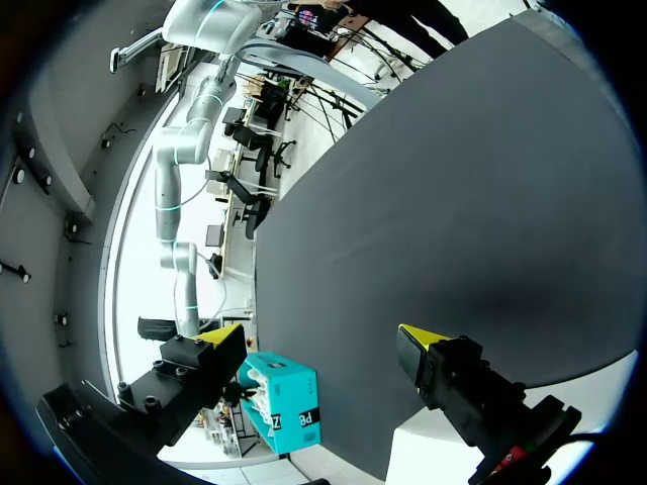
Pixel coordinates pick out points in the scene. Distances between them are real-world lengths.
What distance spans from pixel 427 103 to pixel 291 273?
68.6 cm

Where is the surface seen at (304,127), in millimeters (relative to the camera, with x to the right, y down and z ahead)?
(-249, -1793, 2828)

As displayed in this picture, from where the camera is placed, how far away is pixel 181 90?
2984mm

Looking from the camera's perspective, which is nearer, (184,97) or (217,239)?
(217,239)

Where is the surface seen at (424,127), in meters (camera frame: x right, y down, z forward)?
(0.213, -0.250, 0.356)

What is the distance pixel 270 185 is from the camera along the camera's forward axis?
3665mm

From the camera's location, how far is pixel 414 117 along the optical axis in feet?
1.229

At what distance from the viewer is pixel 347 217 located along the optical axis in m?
0.543

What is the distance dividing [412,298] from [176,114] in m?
5.255

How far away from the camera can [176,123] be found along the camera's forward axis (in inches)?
123.06

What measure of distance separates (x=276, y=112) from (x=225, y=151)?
5.146 ft

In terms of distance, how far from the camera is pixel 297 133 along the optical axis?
9.951 feet

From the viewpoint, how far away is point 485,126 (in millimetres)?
241

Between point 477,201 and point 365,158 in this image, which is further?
point 365,158

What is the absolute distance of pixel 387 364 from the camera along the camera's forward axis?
37.0cm

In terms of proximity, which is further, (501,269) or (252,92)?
(252,92)

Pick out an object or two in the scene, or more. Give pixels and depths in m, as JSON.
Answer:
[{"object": "distant shoebox", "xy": [288, 413], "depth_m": 0.471}]

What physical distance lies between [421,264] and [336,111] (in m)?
2.450
